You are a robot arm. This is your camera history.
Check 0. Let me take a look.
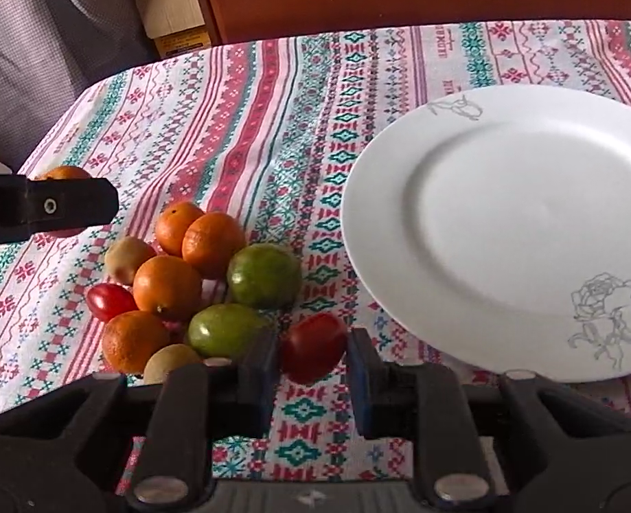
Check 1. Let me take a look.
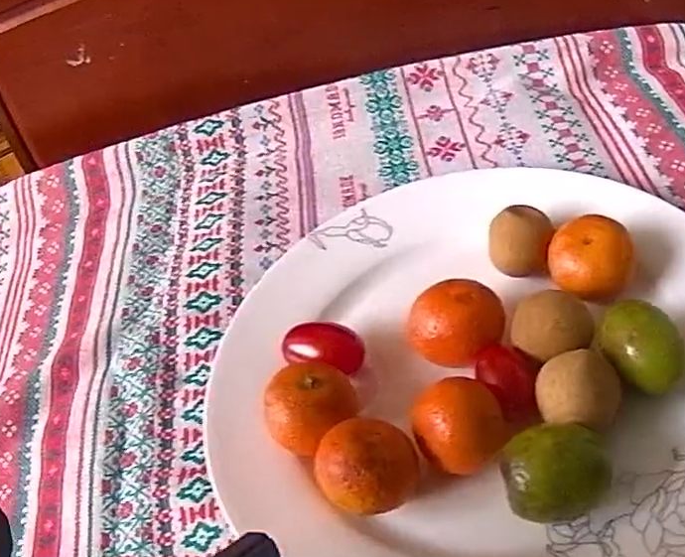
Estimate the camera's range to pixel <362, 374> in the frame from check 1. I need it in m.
around 0.265 m

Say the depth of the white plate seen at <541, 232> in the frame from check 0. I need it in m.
around 0.227 m

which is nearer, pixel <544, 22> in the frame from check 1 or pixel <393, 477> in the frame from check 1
pixel <393, 477> in the frame from check 1

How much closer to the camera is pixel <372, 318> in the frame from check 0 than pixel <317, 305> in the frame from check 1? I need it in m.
0.074 m

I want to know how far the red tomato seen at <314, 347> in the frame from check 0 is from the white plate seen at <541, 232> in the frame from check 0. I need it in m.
around 0.143 m

